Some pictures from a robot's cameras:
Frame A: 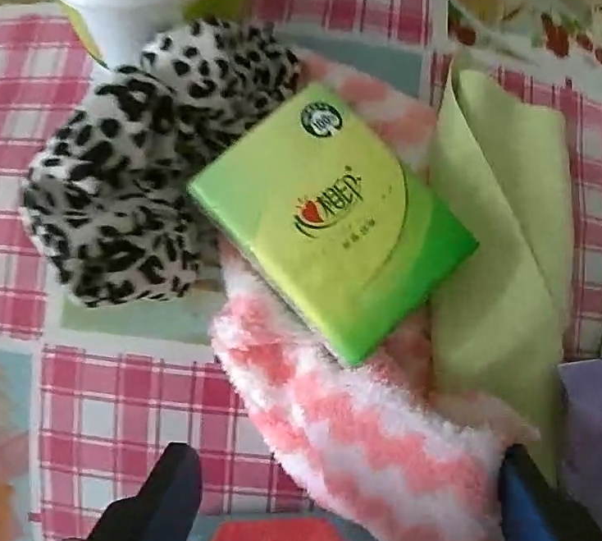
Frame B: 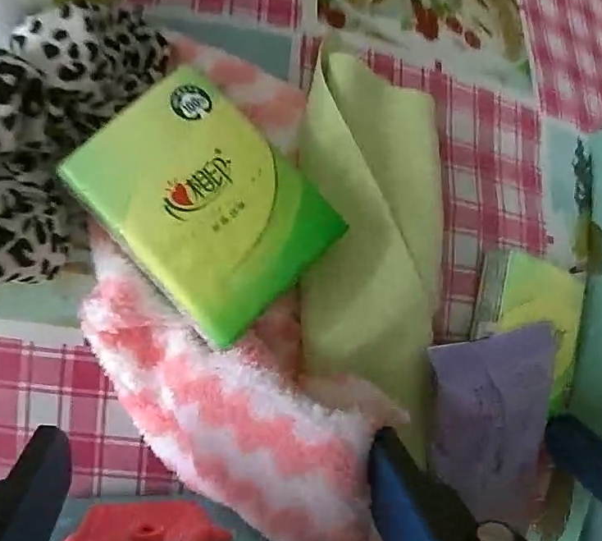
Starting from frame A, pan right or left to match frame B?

Right

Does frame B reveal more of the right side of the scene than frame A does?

Yes

